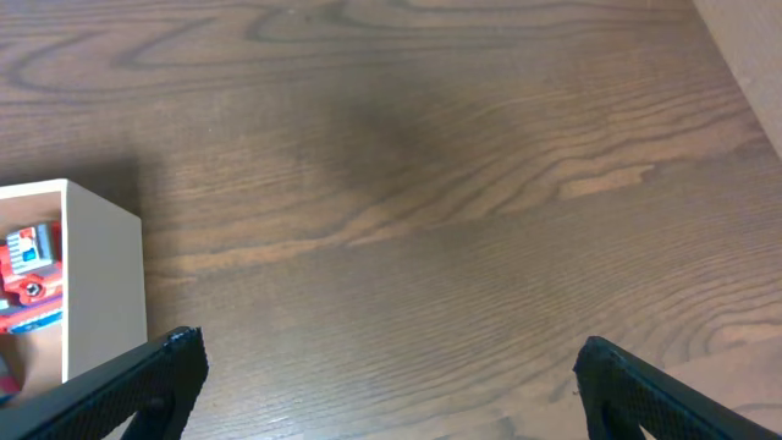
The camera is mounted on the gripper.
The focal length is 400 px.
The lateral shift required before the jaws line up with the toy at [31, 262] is 25 centimetres to the left.
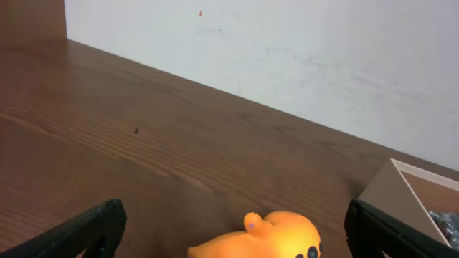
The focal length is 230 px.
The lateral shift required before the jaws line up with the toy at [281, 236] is 5 centimetres to the right.
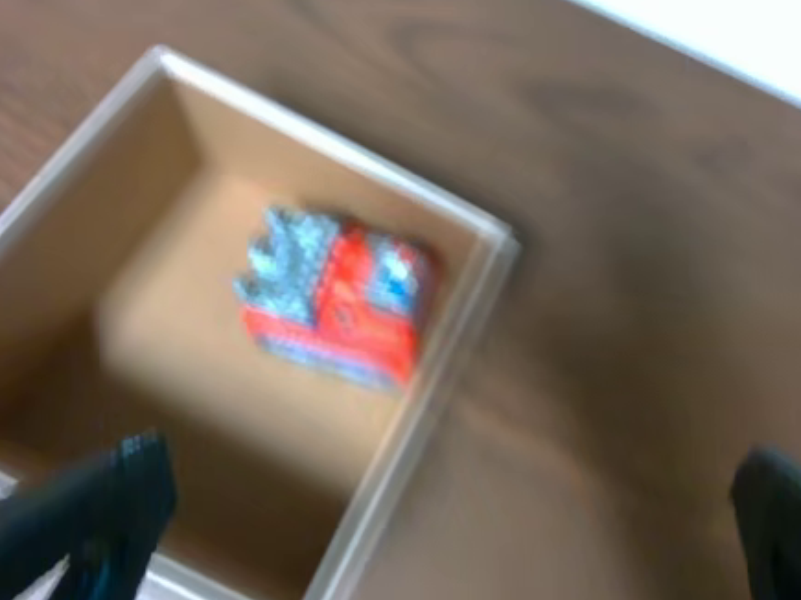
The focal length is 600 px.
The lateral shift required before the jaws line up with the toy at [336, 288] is 5 centimetres to the left.
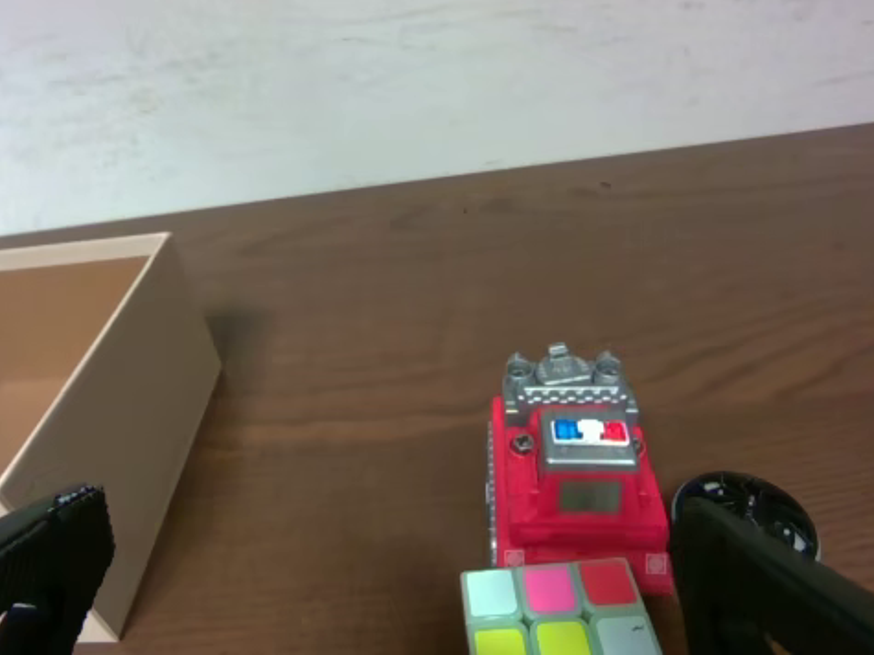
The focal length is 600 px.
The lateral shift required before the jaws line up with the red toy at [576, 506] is 7 centimetres to the right.
